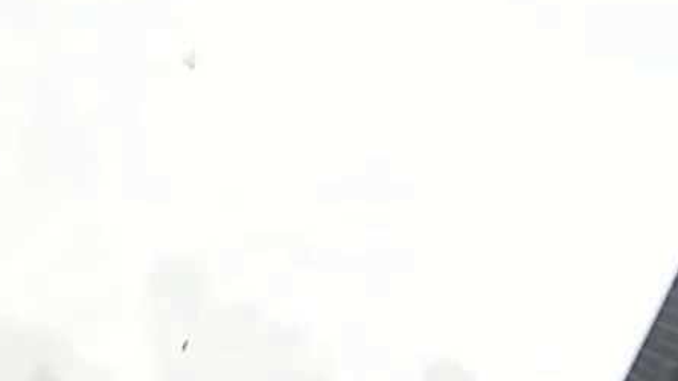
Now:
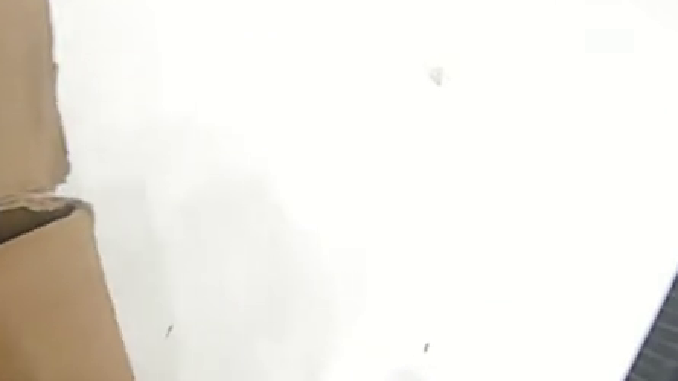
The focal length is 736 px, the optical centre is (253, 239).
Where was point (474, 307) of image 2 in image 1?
[232, 293]
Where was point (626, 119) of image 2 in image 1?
[397, 60]
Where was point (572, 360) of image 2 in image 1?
[339, 328]
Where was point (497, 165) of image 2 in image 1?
[254, 140]
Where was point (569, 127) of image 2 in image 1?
[332, 82]
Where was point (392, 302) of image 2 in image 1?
[144, 306]
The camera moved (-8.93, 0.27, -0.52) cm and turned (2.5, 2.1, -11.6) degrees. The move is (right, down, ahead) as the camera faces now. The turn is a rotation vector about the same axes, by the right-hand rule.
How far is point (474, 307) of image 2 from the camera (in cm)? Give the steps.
Same point in image 1: (232, 293)
Lens distortion: small
With the camera's turn undone = (232, 293) rotated by (-2.5, -2.1, 11.6) degrees = (191, 317)
Disparity in x = 191 - 474 = -283 px
Pixels from centre = 191 - 253 = -62 px
Depth = (focal length * move right - pixels from centre * move ahead) / disparity = (736 * (-8.93) - (-62) * (-0.52)) / (-283) = (-6572.48 - 32.24) / (-283) = -6604.72 / (-283) = 23.3 cm
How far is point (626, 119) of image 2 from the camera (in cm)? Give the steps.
Same point in image 1: (397, 60)
Lens distortion: small
With the camera's turn undone = (397, 60) rotated by (-2.5, -2.1, 11.6) degrees = (397, 124)
Disparity in x = 397 - 626 = -229 px
Pixels from centre = 397 - 253 = 144 px
Depth = (focal length * move right - pixels from centre * move ahead) / disparity = (736 * (-8.93) - 144 * (-0.52)) / (-229) = (-6572.48 - (-74.88)) / (-229) = -6497.6 / (-229) = 28.4 cm
